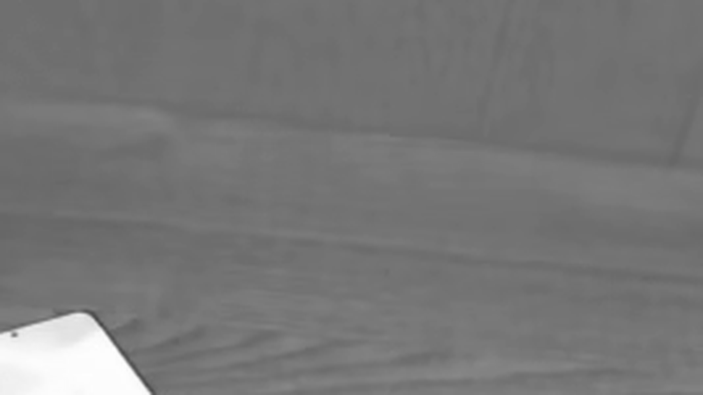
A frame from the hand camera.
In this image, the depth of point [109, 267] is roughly seventeen inches.
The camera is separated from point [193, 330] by fifteen inches.
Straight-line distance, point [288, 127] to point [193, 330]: ten inches.
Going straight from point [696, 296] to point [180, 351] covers eleven inches.
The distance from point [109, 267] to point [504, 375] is eight inches.
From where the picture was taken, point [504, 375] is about sixteen inches away.
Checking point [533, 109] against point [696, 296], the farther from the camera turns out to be point [533, 109].
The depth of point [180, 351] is fifteen inches.
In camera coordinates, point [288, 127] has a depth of twenty-four inches.
